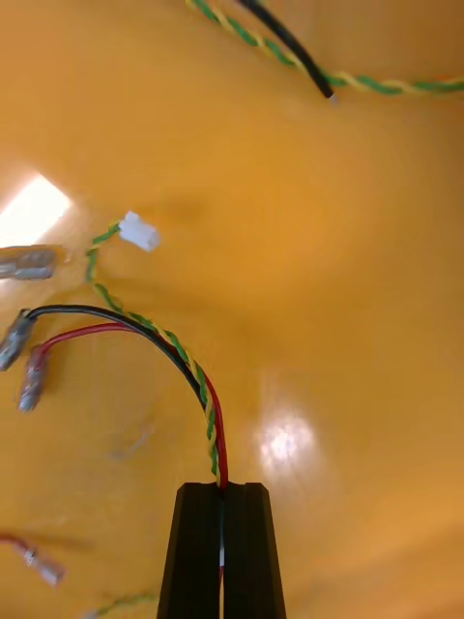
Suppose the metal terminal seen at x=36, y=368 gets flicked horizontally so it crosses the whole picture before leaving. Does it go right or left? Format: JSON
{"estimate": "right"}
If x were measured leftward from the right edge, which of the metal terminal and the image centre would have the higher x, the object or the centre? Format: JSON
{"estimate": "the object"}
